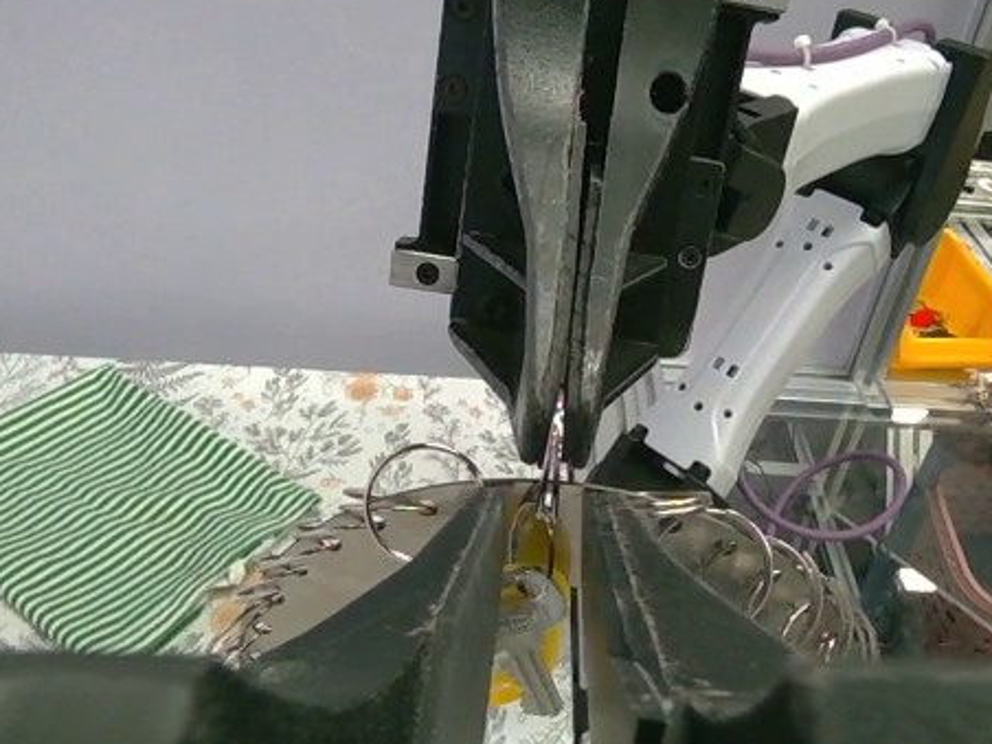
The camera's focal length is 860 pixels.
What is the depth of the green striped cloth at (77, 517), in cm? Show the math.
Physical size ≈ 19.9 cm
Edge pixels: (2, 597), (180, 409)
Size in pixels = √((180 - 2)² + (597 - 409)²) = 259 px
Distance from the camera = focal length × physical size / size in pixels = 860 × 19.9 / 259 = 66.1 cm
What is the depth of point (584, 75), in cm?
17.5
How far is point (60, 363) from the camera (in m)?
0.79
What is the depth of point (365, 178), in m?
0.75
